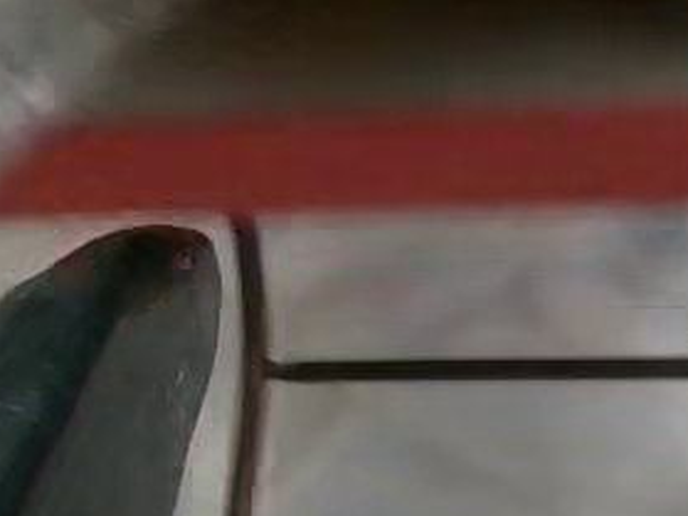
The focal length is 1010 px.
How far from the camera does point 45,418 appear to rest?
65 mm

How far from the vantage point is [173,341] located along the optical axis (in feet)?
0.310

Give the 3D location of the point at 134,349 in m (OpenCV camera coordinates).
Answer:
(-0.016, 0.007, 0.080)

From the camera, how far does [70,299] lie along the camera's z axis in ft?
0.256

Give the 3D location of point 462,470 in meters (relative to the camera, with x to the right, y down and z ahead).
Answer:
(0.104, 0.182, 0.875)

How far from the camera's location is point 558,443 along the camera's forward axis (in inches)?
34.33

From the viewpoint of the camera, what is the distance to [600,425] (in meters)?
0.874

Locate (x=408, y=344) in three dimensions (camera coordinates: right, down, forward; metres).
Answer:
(0.062, 0.081, 0.952)

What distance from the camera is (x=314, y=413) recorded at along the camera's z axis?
3.050ft

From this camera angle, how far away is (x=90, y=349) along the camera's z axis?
7.2cm

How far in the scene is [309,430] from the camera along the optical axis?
0.920 metres

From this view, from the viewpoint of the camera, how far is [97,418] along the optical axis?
2.80 inches
